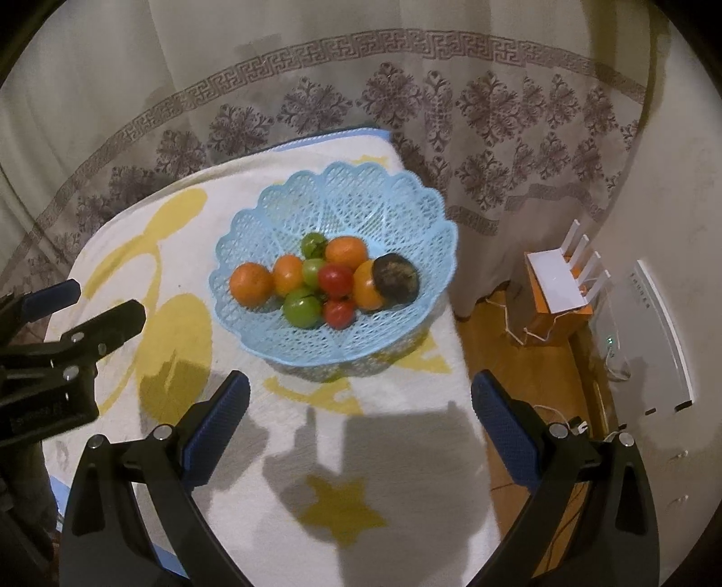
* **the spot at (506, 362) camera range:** 84.9 centimetres
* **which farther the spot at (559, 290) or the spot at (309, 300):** the spot at (559, 290)
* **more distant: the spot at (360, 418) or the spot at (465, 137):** the spot at (465, 137)
